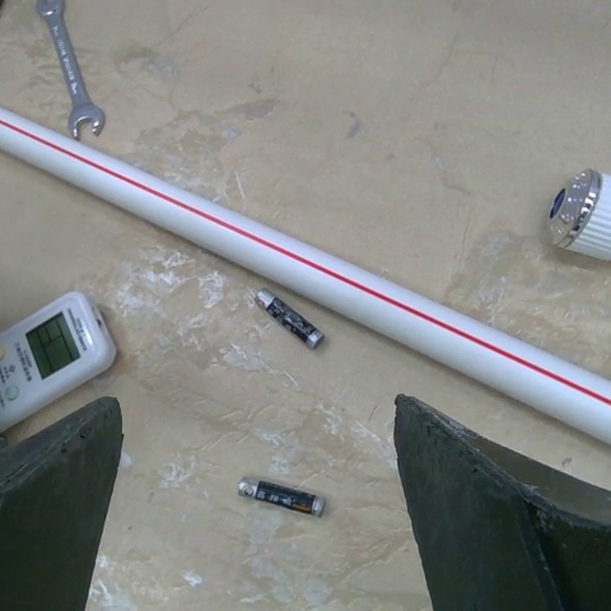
### Coming at the remote from the side opposite the gripper: is that from the right or left in the image?
left

### Does the remote appear somewhere other than left of the photo's centre?
no

